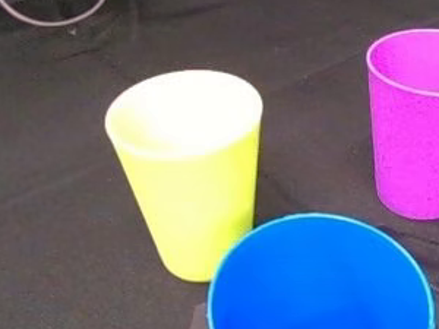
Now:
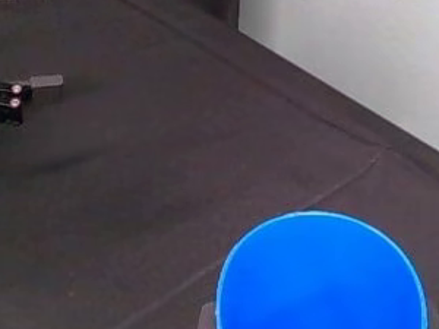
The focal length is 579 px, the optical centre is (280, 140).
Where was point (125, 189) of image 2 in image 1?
[250, 24]
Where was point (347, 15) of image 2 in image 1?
out of view
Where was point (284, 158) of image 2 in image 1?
[388, 4]
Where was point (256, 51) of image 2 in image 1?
out of view
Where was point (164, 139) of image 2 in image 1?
out of view
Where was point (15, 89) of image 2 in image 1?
out of view
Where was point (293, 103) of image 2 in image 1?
out of view
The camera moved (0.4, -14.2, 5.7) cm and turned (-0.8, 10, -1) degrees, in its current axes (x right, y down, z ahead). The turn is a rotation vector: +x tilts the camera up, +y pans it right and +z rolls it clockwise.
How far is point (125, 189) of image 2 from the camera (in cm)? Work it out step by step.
Same point in image 1: (250, 24)
Lens distortion: small
Corrected for the turn = (250, 24) rotated by (0.8, -10, 1) degrees = (149, 11)
Shift in y = 11 - 189 = -178 px
Pixels from centre = 11 - 140 = -129 px
Depth = (focal length * move down - pixels from centre * move ahead) / shift = (579 * (-14.2) - (-129) * 5.7) / (-178) = (-8221.8 - (-735.3)) / (-178) = -7486.5 / (-178) = 42.1 cm
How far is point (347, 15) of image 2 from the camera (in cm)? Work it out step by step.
Same point in image 1: out of view, so can't triangulate
Depth by eye: about 86.0 cm
